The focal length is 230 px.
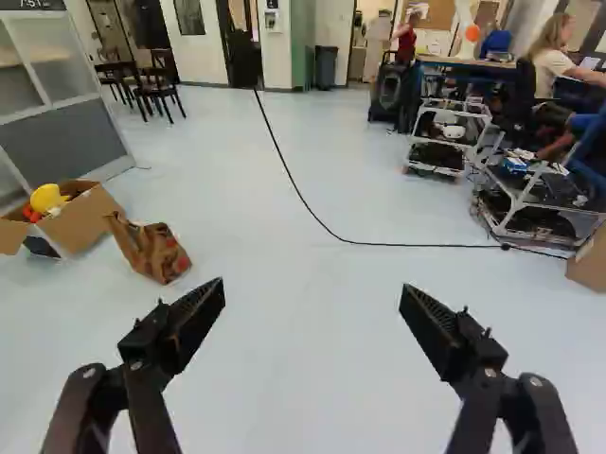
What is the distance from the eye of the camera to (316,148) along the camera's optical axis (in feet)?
9.095

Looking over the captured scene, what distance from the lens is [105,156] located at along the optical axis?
1988 millimetres

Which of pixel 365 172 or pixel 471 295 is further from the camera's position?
pixel 365 172

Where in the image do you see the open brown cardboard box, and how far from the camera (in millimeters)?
(85, 223), 1335 millimeters

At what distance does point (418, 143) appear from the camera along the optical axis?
2265 millimetres

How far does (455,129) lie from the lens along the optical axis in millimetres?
1869

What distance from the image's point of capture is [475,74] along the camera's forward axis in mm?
2963

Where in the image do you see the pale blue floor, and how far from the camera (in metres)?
(307, 370), 0.900 metres

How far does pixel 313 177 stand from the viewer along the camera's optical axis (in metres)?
2.177

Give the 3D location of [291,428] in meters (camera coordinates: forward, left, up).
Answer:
(0.758, 0.072, -0.650)

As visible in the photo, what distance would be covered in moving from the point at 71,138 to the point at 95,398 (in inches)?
99.46

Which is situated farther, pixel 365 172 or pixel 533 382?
pixel 365 172

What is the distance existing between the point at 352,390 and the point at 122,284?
126.8cm

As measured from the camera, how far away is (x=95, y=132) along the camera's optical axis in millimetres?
1851

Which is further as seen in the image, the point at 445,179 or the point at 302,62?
the point at 302,62

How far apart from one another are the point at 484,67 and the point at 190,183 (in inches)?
149.20

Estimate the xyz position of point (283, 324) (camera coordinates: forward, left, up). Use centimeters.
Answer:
(104.6, 13.4, -40.7)

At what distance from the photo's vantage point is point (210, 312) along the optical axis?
0.160 meters

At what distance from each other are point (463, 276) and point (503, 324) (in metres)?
0.294

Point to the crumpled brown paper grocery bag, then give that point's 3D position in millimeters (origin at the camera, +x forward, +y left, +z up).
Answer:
(153, 254), at (1107, 779, -89)
